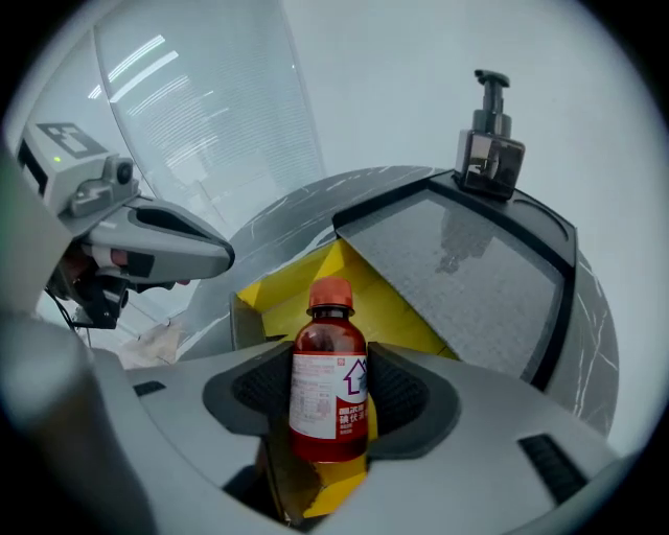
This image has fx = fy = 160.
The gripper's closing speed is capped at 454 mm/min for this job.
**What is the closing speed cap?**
The closing speed cap is 454 mm/min.

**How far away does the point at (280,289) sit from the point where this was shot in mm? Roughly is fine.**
175 mm.

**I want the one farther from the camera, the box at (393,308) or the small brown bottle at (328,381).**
The box.

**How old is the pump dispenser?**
I can't tell its age from the photo.

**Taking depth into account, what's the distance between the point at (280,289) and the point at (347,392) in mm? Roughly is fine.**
132 mm.

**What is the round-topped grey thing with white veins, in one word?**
Table

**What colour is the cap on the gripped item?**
Orange-red

